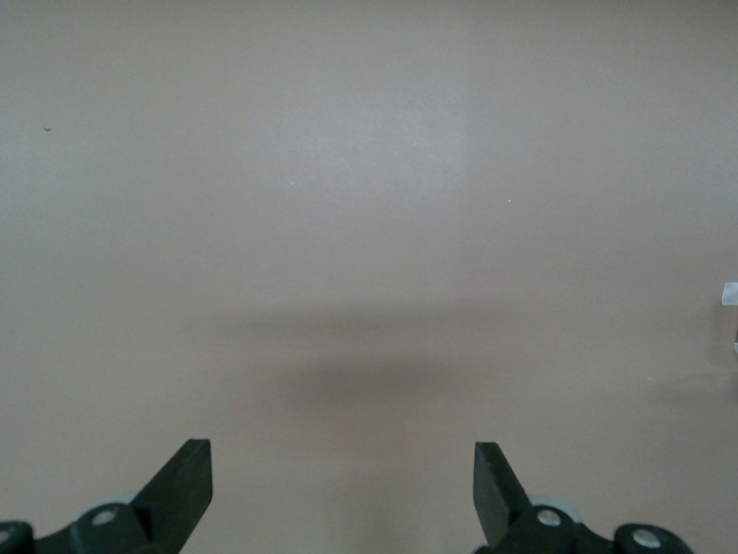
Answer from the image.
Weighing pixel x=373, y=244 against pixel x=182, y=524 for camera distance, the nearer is pixel x=182, y=524.
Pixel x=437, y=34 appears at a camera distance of 0.541 m.
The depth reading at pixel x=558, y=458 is 0.621 m.
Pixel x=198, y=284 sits 0.591 m from the camera.
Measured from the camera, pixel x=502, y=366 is 0.602 m away.
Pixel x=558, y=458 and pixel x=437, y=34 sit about 0.583 m from each other.
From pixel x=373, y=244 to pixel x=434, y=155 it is 0.136 m.
